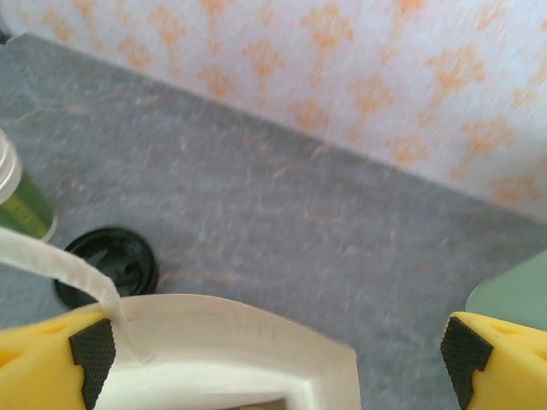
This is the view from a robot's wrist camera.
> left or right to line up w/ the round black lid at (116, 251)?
left
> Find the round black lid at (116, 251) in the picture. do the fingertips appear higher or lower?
lower
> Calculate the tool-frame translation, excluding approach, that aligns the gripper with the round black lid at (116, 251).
left 0.165 m, down 0.122 m
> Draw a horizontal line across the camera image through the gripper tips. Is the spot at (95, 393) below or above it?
below
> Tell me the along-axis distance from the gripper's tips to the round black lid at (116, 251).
0.216 m
